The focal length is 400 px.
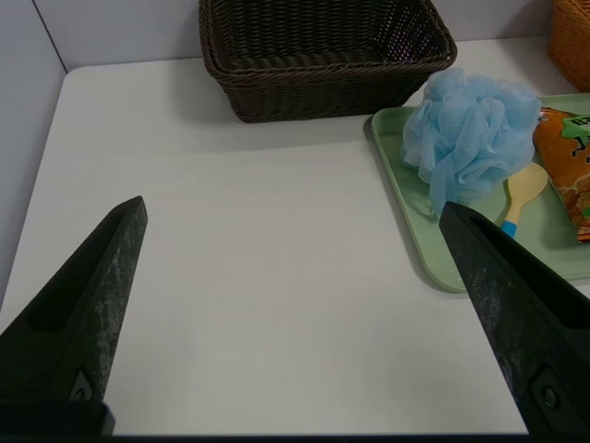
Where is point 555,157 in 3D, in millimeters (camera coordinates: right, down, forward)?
(300, -74, 482)

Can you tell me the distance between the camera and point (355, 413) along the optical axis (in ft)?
1.098

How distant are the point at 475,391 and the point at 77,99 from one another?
1.945ft

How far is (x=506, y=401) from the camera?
13.77 inches

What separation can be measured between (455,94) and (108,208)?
1.277ft

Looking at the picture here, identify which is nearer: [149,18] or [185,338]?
[185,338]

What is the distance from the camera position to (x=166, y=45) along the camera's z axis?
58.2cm

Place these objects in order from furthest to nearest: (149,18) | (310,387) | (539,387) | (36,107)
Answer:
1. (149,18)
2. (36,107)
3. (310,387)
4. (539,387)

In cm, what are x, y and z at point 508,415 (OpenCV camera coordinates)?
(17.8, 16.2, 34.4)

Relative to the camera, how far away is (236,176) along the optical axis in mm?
472

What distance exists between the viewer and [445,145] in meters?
0.420

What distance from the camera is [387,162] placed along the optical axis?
47.9 cm

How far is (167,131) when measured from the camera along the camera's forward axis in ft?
1.671

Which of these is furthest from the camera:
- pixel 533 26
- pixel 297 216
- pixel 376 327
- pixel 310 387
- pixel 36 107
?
pixel 533 26

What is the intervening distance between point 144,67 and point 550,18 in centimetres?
64.5

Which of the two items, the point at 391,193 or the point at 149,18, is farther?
the point at 149,18

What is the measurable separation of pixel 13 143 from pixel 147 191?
0.163 m

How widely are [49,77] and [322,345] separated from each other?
513 millimetres

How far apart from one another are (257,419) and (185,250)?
0.180 metres

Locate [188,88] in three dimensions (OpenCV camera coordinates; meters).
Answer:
(-0.153, -0.192, 0.560)

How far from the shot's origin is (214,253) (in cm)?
41.2

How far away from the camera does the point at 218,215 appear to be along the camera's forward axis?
0.439 m

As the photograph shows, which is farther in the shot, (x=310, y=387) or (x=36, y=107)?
(x=36, y=107)
